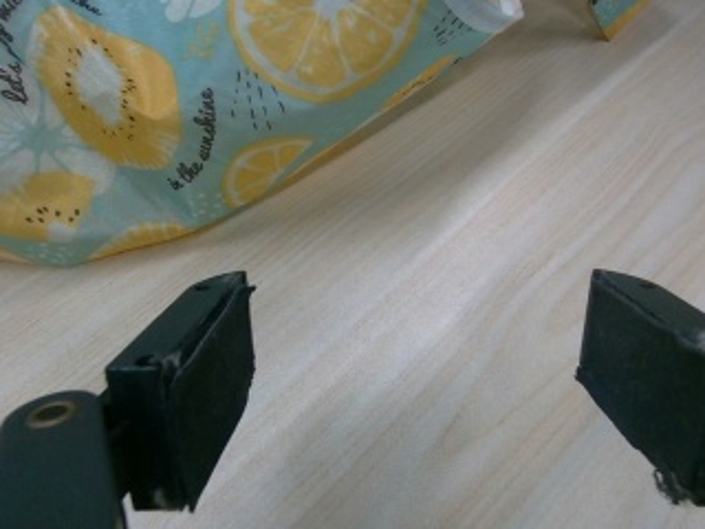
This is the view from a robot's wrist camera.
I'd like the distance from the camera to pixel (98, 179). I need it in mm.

The camera is separated from pixel (98, 179) by 149mm.

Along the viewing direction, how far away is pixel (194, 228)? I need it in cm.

From the viewpoint of this photo, pixel (194, 228) is 16.1cm away.

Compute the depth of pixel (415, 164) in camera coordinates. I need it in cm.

Seen from the camera, pixel (415, 164) lies at a depth of 17.9cm.

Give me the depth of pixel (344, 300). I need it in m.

Pixel (344, 300) has a depth from the camera of 0.150m.

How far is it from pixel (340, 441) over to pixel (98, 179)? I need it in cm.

From pixel (340, 441) to pixel (98, 179) it is 10.6cm.

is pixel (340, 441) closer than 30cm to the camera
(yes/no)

yes

